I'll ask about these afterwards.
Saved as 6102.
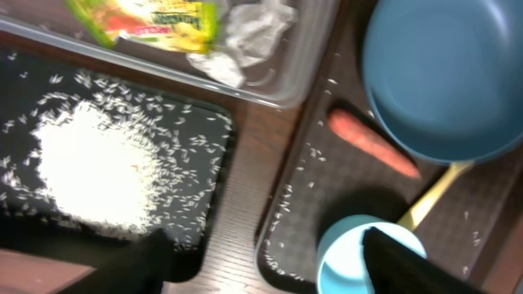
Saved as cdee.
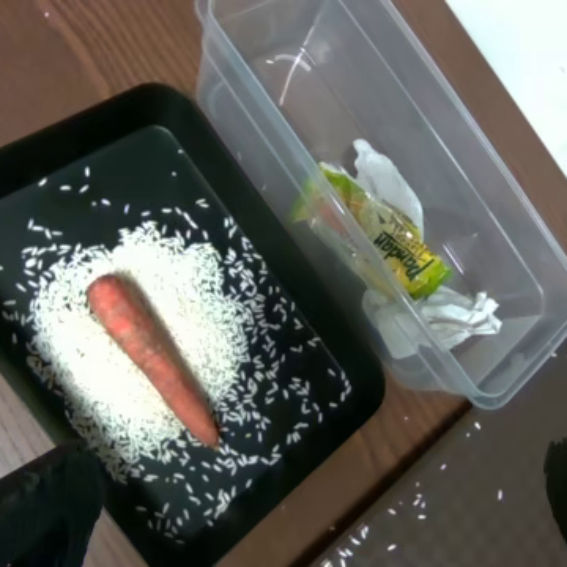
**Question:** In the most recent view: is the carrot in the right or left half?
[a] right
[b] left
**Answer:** b

